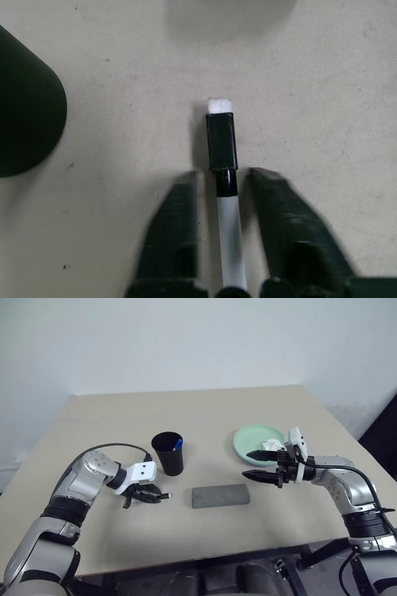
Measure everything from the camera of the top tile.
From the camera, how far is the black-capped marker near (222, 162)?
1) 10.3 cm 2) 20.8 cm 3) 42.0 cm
1)
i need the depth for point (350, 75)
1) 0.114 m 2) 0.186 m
1)
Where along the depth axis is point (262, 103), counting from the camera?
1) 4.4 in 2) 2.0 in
1)
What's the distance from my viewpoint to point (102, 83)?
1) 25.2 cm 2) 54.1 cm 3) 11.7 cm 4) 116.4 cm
3)
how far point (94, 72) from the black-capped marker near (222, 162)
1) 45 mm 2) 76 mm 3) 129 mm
2)
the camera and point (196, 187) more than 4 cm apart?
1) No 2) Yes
2)
